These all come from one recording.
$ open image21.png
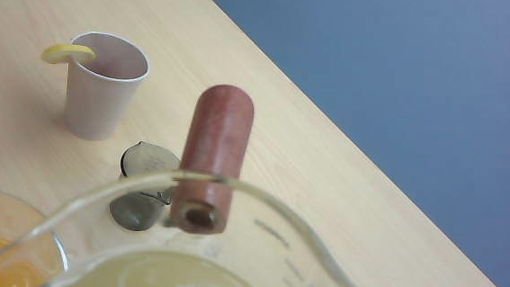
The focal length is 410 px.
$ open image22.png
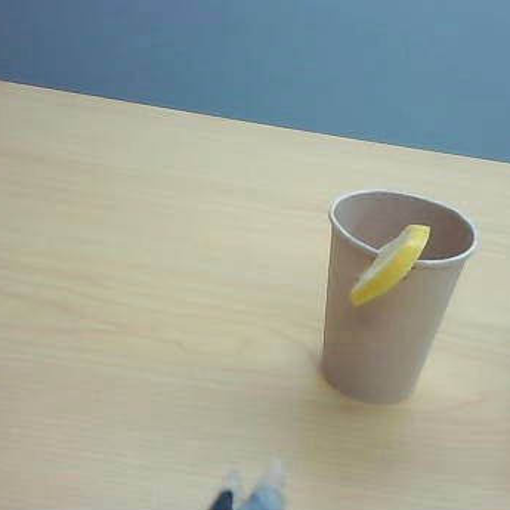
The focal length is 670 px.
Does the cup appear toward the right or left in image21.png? left
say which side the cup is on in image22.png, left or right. right
